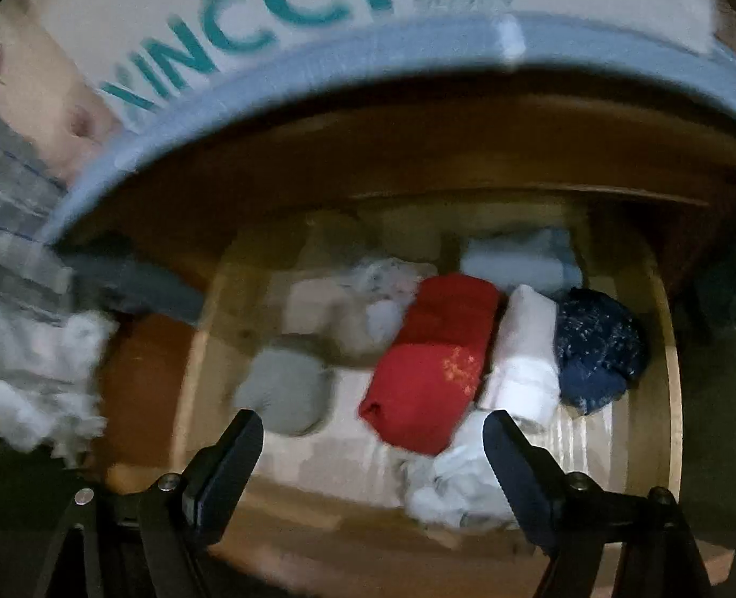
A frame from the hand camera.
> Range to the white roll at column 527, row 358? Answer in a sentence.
Along the camera's viewing axis, the white roll at column 527, row 358 is 7.6 inches out.
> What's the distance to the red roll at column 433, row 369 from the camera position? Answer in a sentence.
The estimated depth of the red roll at column 433, row 369 from the camera is 7.5 inches.
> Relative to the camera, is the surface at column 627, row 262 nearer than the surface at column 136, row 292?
Yes.
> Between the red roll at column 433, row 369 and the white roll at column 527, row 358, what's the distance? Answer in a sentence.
distance from the red roll at column 433, row 369 to the white roll at column 527, row 358 is roughly 2.5 inches
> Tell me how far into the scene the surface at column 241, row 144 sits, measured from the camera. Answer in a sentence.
Seen from the camera, the surface at column 241, row 144 lies at a depth of 3.8 inches.
